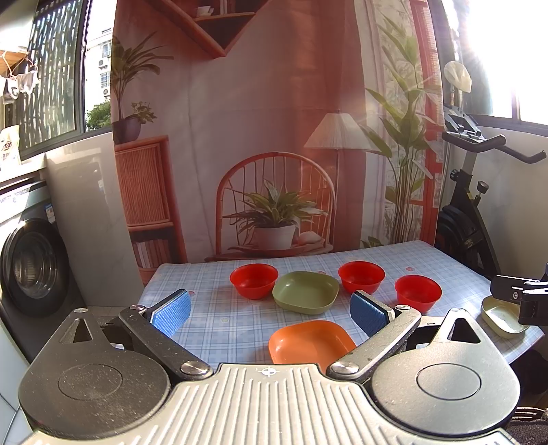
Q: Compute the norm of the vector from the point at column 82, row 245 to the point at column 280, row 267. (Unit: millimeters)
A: ~1210mm
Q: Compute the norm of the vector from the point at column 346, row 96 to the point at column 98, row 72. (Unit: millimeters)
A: ~1364mm
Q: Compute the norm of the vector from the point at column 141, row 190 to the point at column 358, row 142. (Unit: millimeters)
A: ~763mm
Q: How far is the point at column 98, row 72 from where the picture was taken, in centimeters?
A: Close to 102.2cm.
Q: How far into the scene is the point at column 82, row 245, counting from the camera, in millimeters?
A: Around 1206mm.
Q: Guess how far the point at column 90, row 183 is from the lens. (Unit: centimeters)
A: It's about 110.2cm away.
